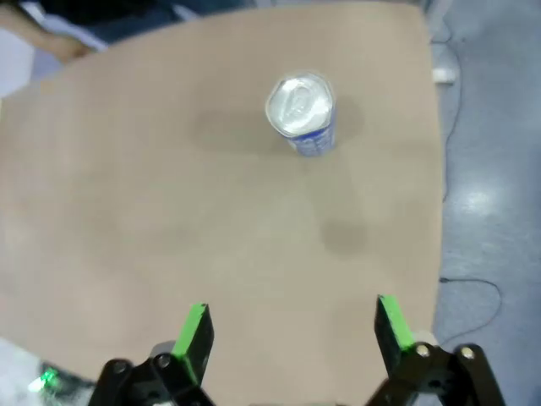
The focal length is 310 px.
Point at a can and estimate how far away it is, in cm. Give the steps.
Location: (299, 109)
Edges: (266, 114), (334, 114)
Size in pixels = 334 - 266 = 68 px
Real size: about 5.2 cm
Depth = focal length * real size / size in pixels = 310 * 5.2 / 68 = 23.7 cm
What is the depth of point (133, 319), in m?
0.41
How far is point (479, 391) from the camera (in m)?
0.07
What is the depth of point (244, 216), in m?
0.36
